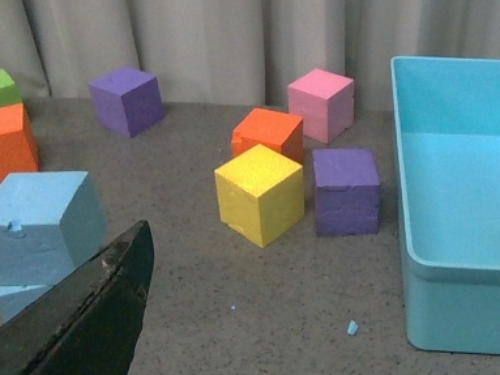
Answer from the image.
Query: State the lateral offset of the block seen at (259, 184) with respect to the gripper tips.
A. left 6 centimeters
B. right 6 centimeters
Result: A
Query: How far does the hand need to go straight ahead to be even with the block seen at (259, 184)?
A. 18 centimeters
B. 30 centimeters
C. 50 centimeters
Result: B
